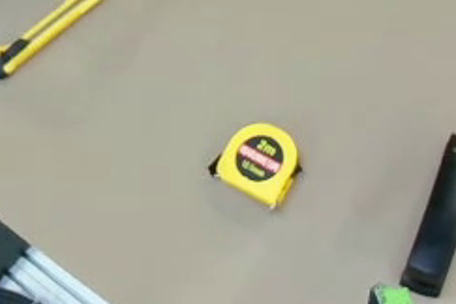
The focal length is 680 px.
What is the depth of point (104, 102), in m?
0.629
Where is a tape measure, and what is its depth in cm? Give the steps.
Location: (259, 160)
Endpoints: (229, 142), (293, 179)
Size in the image = sqrt((293 - 229)^2 + (179 - 142)^2) = 74 px
Physical size ≈ 6.0 cm
Depth = focal length * physical size / size in the image = 680 * 6.0 / 74 = 55.1 cm
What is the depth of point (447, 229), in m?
0.446
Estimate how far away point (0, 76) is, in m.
0.674
